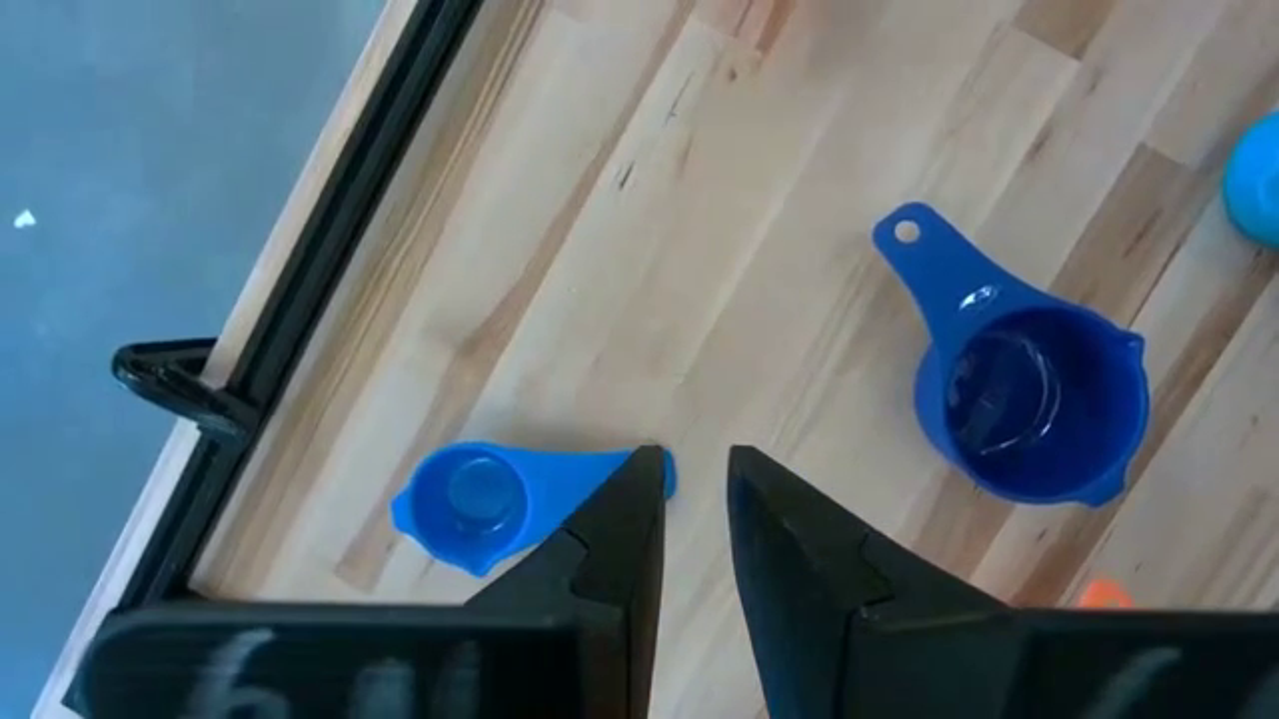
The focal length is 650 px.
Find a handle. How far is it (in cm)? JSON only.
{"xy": [962, 286], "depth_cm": 27.2}
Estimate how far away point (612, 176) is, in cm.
32.9
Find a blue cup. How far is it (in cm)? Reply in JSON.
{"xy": [1032, 396], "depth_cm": 31.9}
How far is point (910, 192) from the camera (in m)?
0.32
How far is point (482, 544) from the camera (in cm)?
32.6
